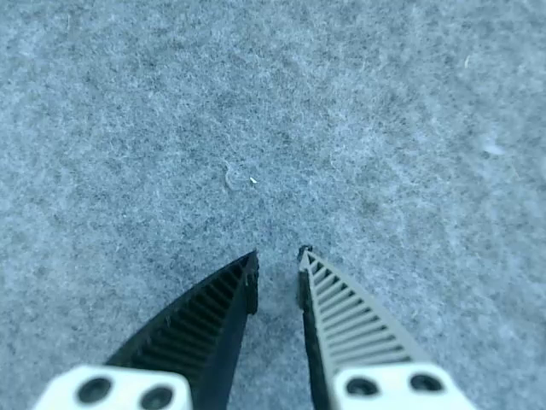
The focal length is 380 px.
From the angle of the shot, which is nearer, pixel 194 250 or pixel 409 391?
pixel 409 391

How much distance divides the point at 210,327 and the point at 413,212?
0.08 m

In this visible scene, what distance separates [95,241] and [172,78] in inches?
2.69

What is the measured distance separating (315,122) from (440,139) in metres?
0.04

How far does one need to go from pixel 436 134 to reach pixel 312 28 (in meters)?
0.06

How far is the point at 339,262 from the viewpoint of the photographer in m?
0.13

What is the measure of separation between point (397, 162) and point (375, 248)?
0.099 ft

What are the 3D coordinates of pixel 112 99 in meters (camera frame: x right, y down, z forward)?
(-0.062, -0.042, 0.151)

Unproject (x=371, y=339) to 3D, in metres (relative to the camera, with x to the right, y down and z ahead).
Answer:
(0.023, 0.030, 0.088)

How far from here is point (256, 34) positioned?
145mm

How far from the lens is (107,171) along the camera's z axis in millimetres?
148

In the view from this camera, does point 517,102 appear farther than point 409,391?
Yes

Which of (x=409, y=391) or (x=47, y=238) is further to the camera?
(x=47, y=238)

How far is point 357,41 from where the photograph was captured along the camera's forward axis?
0.14 meters

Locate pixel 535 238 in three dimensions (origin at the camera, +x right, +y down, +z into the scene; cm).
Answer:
(8.5, 1.0, 12.5)

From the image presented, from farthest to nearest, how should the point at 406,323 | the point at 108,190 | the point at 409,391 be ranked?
1. the point at 108,190
2. the point at 406,323
3. the point at 409,391

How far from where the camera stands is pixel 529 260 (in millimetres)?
124

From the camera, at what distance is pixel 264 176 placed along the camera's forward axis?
0.14 m

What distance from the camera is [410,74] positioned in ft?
0.44

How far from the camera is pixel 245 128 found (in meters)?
0.14

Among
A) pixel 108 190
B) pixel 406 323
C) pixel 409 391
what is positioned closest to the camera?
pixel 409 391

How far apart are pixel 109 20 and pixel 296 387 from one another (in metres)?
0.15

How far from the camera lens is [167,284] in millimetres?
141
